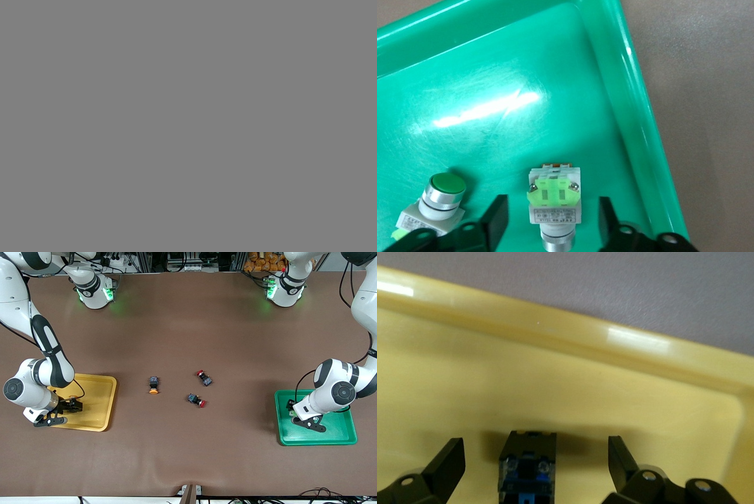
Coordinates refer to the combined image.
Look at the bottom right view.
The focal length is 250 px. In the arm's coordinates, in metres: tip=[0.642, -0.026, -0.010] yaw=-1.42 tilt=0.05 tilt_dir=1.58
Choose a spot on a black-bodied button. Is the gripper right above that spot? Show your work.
Black-bodied button: at (527, 464)
Spot straight below the gripper: (536, 442)
Error right in the image ≈ 0.000 m
Error up in the image ≈ 0.006 m (measured parallel to the ground, though from here the point appears below the landing spot)
Image right, in the arm's axes = (cos(yaw), sin(yaw)) = (cos(-1.42), sin(-1.42)) = (0.150, -0.989)
Image up, in the arm's axes = (-sin(yaw), cos(yaw)) = (0.989, 0.150)
Move = error right × image right + error up × image up = 0.000 × (0.150, -0.989) + 0.006 × (0.989, 0.150) = (0.006, 0.001) m
New position = tip + move = (0.642, -0.026) + (0.006, 0.001) = (0.648, -0.025) m
Distance to move = √(0.006² + 0.001²) = 0.006 m
Lined up (within 0.02 m)? 0.006 < 0.02, so yes
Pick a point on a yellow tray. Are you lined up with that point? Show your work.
Yellow tray: at (538, 330)
Spot straight below the gripper: (536, 442)
Error right in the image ≈ 0.007 m
Error up in the image ≈ 0.075 m
Image right, in the arm's axes = (cos(yaw), sin(yaw)) = (cos(-1.42), sin(-1.42)) = (0.150, -0.989)
Image up, in the arm's axes = (-sin(yaw), cos(yaw)) = (0.989, 0.150)
Move = error right × image right + error up × image up = 0.007 × (0.150, -0.989) + 0.075 × (0.989, 0.150) = (0.075, 0.004) m
New position = tip + move = (0.642, -0.026) + (0.075, 0.004) = (0.717, -0.022) m
Distance to move = √(0.075² + 0.004²) = 0.075 m
Lined up (within 0.02 m)? 0.075 ≥ 0.02, so no
